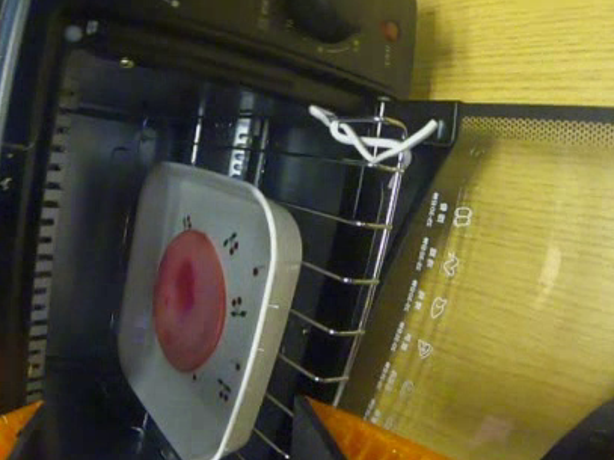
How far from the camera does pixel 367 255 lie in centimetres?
19.9

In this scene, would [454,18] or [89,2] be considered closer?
[89,2]

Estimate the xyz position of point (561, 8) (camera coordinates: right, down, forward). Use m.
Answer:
(0.121, -0.105, 0.170)

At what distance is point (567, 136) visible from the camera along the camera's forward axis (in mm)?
166

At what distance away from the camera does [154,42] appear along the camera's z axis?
13.8cm

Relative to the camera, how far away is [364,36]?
0.601ft

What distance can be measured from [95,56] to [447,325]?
18.3cm

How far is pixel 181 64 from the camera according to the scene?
5.85 inches

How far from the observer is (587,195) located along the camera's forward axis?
0.166m

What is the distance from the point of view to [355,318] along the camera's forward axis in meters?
0.200

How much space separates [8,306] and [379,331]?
0.165 meters

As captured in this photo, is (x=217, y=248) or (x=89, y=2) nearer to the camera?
(x=89, y=2)

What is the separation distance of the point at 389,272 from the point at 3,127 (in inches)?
6.91

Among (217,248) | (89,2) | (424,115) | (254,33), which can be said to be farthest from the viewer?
(217,248)

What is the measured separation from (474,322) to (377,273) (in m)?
0.050

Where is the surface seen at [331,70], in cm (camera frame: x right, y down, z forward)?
(1.2, -6.9, 17.7)

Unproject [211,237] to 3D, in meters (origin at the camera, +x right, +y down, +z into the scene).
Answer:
(-0.045, 0.004, 0.229)

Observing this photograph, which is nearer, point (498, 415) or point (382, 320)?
point (498, 415)

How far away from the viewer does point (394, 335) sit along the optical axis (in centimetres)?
22.2

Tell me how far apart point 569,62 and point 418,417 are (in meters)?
0.186

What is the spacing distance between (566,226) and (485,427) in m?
0.099

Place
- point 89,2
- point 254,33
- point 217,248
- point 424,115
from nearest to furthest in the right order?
point 89,2, point 254,33, point 424,115, point 217,248

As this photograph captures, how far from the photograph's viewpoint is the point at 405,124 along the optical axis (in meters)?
0.190
